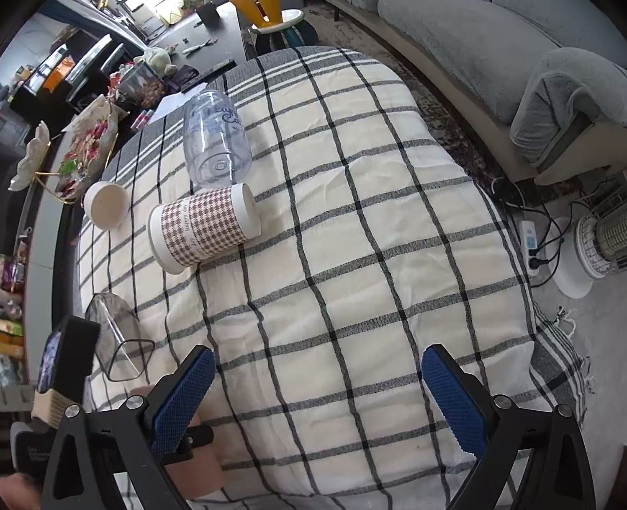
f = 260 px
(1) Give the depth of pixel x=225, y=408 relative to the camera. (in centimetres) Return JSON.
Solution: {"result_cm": 20.6}
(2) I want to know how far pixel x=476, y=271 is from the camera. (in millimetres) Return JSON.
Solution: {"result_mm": 189}
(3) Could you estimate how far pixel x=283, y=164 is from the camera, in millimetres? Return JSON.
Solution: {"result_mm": 259}
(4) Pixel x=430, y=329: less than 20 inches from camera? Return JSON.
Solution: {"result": true}
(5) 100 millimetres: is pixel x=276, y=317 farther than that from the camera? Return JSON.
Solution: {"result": true}
